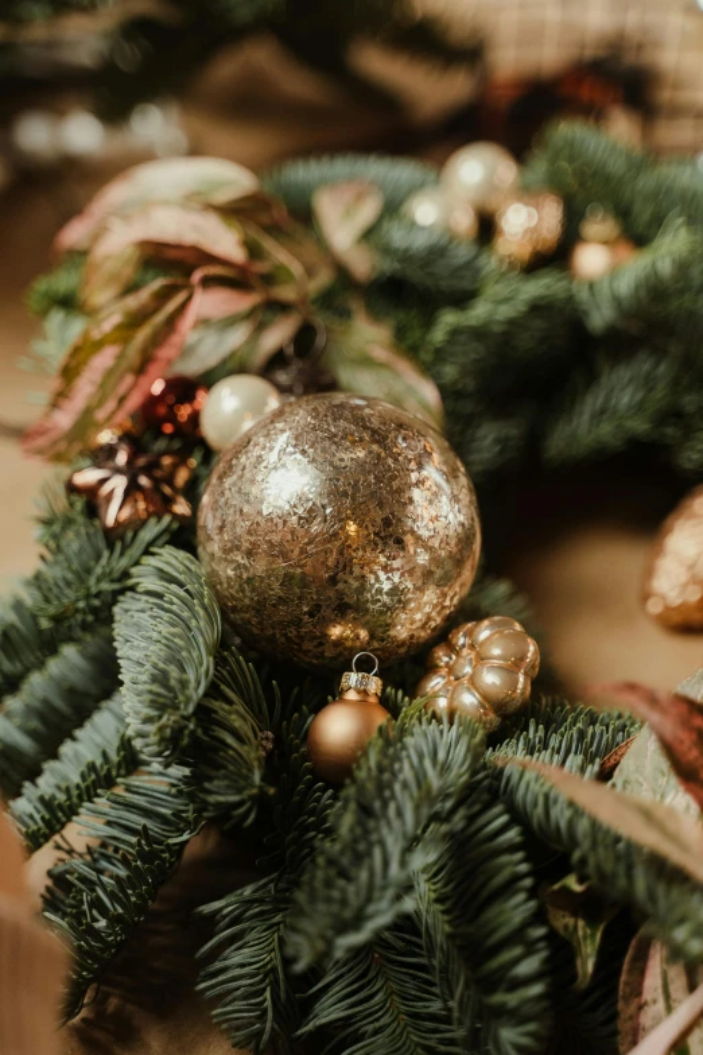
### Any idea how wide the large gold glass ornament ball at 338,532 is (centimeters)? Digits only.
7.5

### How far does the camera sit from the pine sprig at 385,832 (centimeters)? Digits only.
28.2

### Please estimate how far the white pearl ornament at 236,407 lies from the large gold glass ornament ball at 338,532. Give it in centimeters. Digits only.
8.8

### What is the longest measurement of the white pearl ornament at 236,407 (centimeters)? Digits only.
2.8

